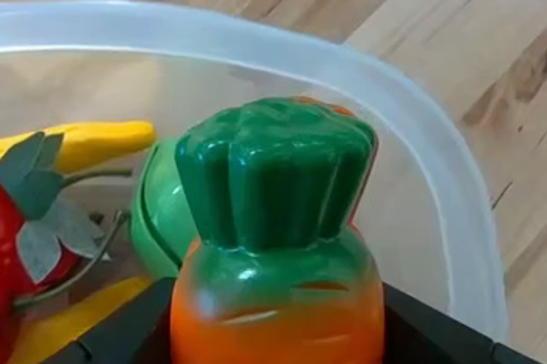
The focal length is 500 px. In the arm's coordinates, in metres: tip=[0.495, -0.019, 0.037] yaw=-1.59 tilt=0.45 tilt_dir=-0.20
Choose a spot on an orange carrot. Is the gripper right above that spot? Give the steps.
Orange carrot: at (273, 327)
Where the gripper would land: (278, 304)
Offset right in the image: about -0.007 m
Offset up in the image: about -0.001 m
Image right, in the arm's axes = (cos(yaw), sin(yaw)) = (cos(-1.59), sin(-1.59)) = (-0.019, -1.000)
Image up, in the arm's axes = (-sin(yaw), cos(yaw)) = (1.000, -0.019)
Move = offset right * image right + offset up * image up = -0.007 * (-0.019, -1.000) + (-0.001) * (1.000, -0.019) = (-0.001, 0.007) m
Target = tip + move = (0.495, -0.019) + (-0.001, 0.007) = (0.494, -0.012) m
Distance to move = sqrt((-0.001)^2 + 0.007^2) = 0.007 m
Lined up (within 0.02 m)? 0.007 < 0.02, so yes
